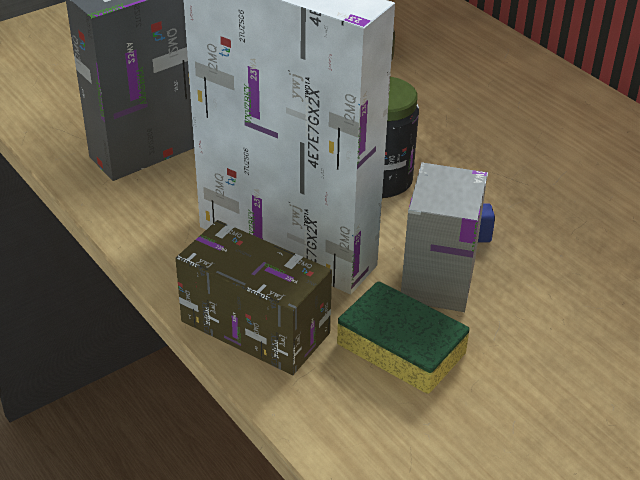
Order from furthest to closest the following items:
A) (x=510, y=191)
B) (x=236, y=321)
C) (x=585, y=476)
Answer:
(x=510, y=191) > (x=236, y=321) > (x=585, y=476)

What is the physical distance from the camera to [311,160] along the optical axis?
102.7cm

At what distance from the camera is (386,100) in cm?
100.1

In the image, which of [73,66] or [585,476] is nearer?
[585,476]

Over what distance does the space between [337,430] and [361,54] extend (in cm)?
33.0

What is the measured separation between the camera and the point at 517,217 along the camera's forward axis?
3.947ft

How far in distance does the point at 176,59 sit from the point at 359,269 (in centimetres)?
31.8

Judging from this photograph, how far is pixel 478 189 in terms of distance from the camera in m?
1.046

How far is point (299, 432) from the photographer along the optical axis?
3.185 ft

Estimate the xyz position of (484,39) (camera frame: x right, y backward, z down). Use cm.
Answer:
(22.4, -149.1, -27.3)

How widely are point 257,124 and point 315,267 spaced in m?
0.150

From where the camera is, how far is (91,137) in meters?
1.240

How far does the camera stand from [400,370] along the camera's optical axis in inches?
39.79

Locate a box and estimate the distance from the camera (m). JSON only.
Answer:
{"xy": [293, 123], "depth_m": 1.013}

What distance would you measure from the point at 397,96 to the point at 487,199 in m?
0.162

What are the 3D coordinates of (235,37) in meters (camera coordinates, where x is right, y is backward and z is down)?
(-0.077, -0.993, -0.184)

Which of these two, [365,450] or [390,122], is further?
[390,122]

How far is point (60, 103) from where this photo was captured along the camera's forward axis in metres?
1.357
